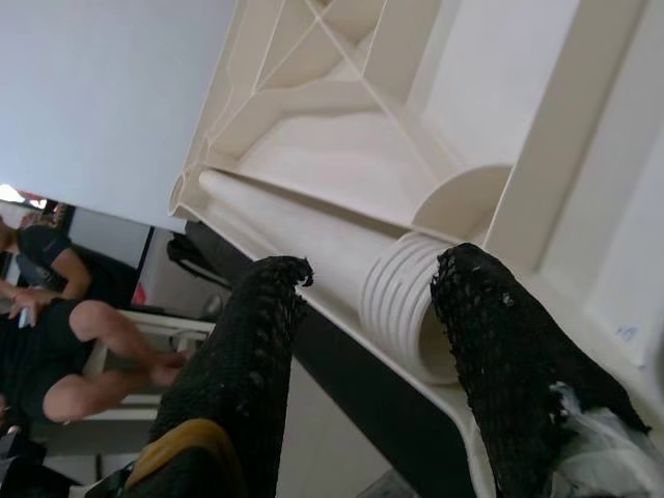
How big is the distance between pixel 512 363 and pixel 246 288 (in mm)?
49

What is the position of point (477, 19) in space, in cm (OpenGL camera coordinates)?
(6.0, 9.1, -16.3)

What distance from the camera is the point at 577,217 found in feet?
0.377

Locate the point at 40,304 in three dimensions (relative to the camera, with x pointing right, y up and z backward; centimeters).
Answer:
(-72.1, -14.2, -106.0)

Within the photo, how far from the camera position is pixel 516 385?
0.212 ft

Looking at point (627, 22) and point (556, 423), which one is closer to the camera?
point (556, 423)

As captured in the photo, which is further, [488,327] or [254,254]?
[254,254]

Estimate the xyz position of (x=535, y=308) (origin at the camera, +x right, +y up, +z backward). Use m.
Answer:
(0.037, -0.011, -0.072)

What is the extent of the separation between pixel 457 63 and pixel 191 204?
12.52 inches

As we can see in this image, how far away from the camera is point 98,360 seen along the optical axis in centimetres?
104.0

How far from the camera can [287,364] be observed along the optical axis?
75 millimetres

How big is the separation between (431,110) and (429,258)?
0.273 ft

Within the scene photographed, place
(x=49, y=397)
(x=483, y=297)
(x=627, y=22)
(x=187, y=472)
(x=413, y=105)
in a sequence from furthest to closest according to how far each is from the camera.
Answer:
(x=49, y=397)
(x=413, y=105)
(x=627, y=22)
(x=483, y=297)
(x=187, y=472)

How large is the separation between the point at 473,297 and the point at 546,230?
0.053m

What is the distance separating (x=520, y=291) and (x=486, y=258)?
1.2 centimetres

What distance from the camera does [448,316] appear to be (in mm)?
92

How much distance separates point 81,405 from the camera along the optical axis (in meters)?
1.007

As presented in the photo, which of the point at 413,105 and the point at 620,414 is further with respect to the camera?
the point at 413,105

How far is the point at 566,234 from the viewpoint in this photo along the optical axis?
11.6cm

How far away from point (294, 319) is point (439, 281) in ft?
0.115

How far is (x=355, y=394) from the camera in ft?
0.737

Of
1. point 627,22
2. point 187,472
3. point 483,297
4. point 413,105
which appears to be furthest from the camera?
point 413,105

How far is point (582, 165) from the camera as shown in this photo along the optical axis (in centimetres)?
11.7
